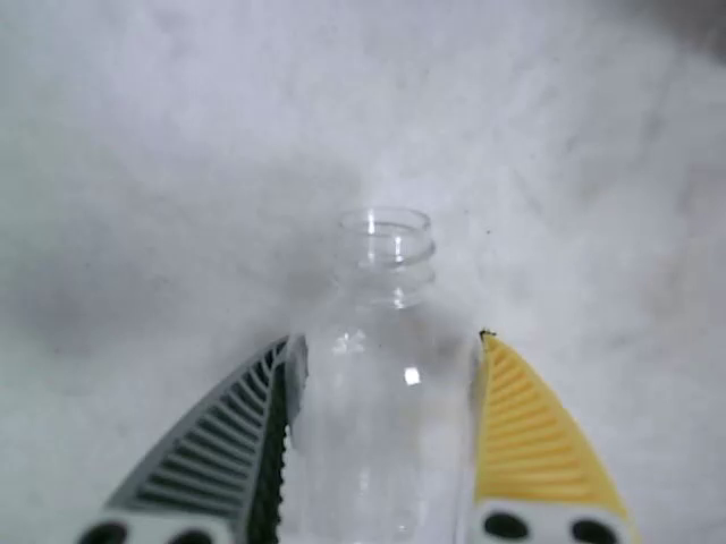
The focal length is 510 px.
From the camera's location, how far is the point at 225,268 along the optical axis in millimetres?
122

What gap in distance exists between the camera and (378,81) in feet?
0.357

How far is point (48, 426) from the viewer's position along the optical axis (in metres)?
0.136

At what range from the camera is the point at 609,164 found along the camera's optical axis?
0.380 feet

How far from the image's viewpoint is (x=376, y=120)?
0.112m

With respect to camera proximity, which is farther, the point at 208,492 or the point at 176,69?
the point at 176,69

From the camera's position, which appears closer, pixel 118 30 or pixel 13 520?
pixel 118 30

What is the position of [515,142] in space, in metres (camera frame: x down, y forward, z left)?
(-0.029, 0.114, -0.033)

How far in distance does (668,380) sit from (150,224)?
13.6cm

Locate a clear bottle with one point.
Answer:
(381, 431)

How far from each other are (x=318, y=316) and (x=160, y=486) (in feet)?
0.178

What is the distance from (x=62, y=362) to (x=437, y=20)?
0.120 meters

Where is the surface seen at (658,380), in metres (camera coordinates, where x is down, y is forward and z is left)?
(0.028, 0.135, -0.077)

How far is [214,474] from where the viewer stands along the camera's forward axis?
3.25 inches

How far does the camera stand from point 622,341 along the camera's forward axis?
131mm

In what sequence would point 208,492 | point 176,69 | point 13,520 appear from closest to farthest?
point 208,492 < point 176,69 < point 13,520

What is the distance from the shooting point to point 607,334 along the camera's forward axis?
0.428 ft

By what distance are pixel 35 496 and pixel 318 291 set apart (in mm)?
102
